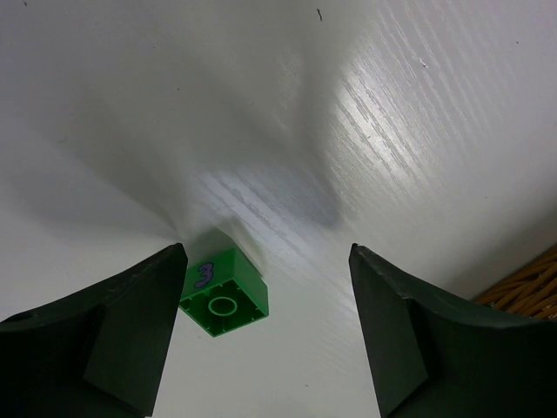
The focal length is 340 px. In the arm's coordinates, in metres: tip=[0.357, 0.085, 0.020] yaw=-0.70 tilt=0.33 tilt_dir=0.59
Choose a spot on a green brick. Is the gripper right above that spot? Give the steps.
Green brick: at (223, 298)
Where the gripper would land: (264, 233)
Gap right in the picture ≈ -0.020 m
Gap up in the picture ≈ -0.021 m
Picture right, in the arm's axes = (cos(yaw), sin(yaw)) = (cos(-0.70), sin(-0.70)) = (0.765, -0.644)
Picture up, in the arm's axes = (-sin(yaw), cos(yaw)) = (0.644, 0.765)
Move = gap right × picture right + gap up × picture up = -0.020 × (0.765, -0.644) + (-0.021) × (0.644, 0.765) = (-0.029, -0.003) m
Target = tip + move = (0.357, 0.085) + (-0.029, -0.003) = (0.328, 0.082) m
Distance to move = √((-0.029)² + (-0.003)²) = 0.029 m
Lined up (within 0.02 m)? 0.029 ≥ 0.02, so no
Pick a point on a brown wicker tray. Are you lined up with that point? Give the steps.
Brown wicker tray: at (526, 293)
Where the gripper would land: (264, 233)
Gap right in the picture ≈ 0.136 m
Gap up in the picture ≈ -0.037 m
Picture right, in the arm's axes = (cos(yaw), sin(yaw)) = (cos(-0.70), sin(-0.70)) = (0.765, -0.644)
Picture up, in the arm's axes = (-sin(yaw), cos(yaw)) = (0.644, 0.765)
Move = gap right × picture right + gap up × picture up = 0.136 × (0.765, -0.644) + (-0.037) × (0.644, 0.765) = (0.080, -0.116) m
Target = tip + move = (0.357, 0.085) + (0.080, -0.116) = (0.437, -0.031) m
Distance to move = √(0.080² + (-0.116)²) = 0.141 m
Lined up (within 0.02 m)? 0.141 ≥ 0.02, so no
